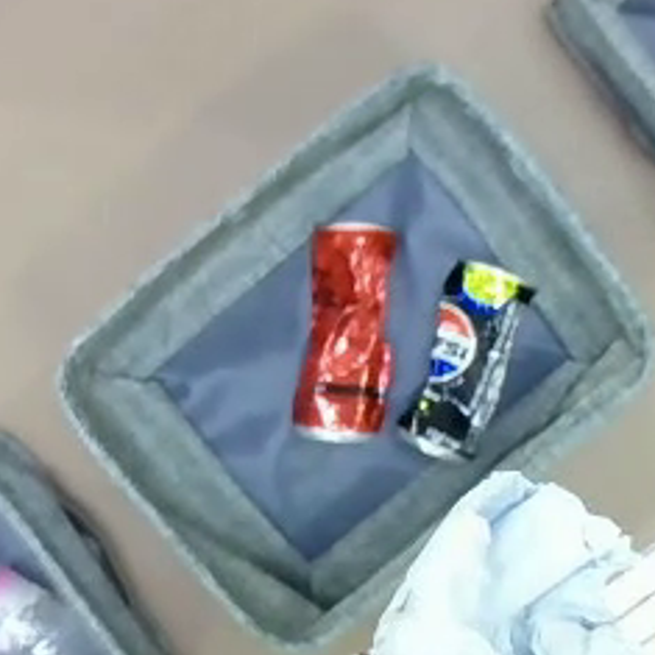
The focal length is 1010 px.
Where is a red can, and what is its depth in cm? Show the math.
Pixel: (344, 386)
Opposite edges: (336, 442), (362, 223)
Size in the image = √((362 − 336)² + (442 − 223)²) = 221 px
Physical size ≈ 12.5 cm
Distance = focal length × physical size / size in the image = 1010 × 12.5 / 221 = 57.1 cm
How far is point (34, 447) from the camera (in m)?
0.640
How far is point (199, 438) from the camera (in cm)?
62.5
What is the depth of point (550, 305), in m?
0.600
